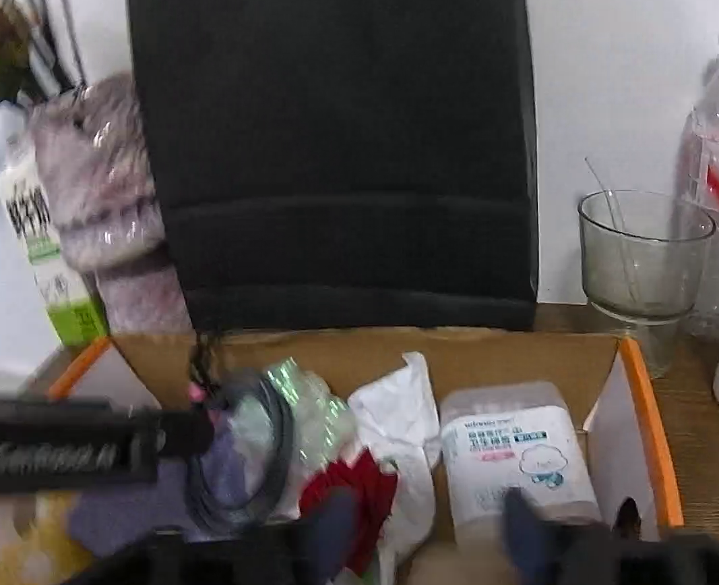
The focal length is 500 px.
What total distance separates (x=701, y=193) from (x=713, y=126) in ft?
0.160

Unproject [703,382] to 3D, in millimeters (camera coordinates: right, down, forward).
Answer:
(226, 52, 270)

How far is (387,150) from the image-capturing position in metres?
0.267

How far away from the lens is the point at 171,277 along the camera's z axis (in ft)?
1.356

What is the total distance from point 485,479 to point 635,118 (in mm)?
272

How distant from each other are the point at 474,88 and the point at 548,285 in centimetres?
20.5

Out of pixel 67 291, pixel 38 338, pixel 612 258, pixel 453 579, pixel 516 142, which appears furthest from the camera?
pixel 38 338

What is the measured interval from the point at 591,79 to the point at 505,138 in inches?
5.19

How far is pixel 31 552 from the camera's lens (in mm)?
178

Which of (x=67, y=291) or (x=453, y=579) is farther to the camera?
(x=67, y=291)

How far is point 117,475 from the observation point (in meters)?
0.124

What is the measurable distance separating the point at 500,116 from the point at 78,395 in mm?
294

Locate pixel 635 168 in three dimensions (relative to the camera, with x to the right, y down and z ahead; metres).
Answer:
(0.196, -0.099, 0.320)

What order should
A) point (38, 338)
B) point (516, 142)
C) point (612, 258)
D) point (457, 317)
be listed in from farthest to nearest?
point (38, 338) > point (457, 317) > point (612, 258) > point (516, 142)

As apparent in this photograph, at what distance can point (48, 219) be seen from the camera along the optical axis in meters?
0.411

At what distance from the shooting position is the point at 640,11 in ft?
0.865

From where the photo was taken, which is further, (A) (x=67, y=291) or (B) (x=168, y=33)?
(A) (x=67, y=291)

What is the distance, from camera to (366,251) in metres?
0.304

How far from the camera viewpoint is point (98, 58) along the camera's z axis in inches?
15.01

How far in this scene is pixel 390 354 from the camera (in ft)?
0.844

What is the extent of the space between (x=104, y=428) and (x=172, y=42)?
0.257 metres

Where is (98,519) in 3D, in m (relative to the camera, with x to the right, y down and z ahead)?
(-0.133, 0.103, 0.205)
